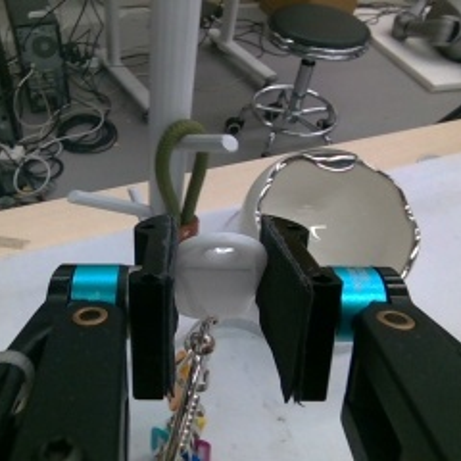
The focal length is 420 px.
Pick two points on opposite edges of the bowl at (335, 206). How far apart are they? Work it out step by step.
Real size: about 12.9 cm
Edges: (258, 178), (418, 240)
Size in the image = sqrt((418 - 258)^2 + (240 - 178)^2) = 172 px
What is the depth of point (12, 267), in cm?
37.5
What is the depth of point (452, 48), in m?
2.018
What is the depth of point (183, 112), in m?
0.191
